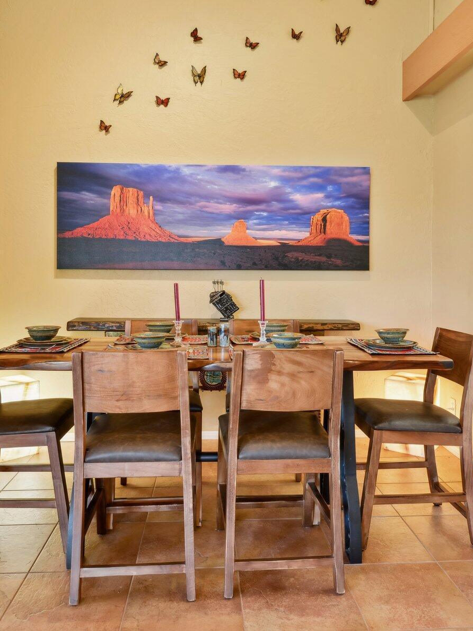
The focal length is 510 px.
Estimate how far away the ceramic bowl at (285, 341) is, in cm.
249.7
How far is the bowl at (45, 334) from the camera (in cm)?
262.7
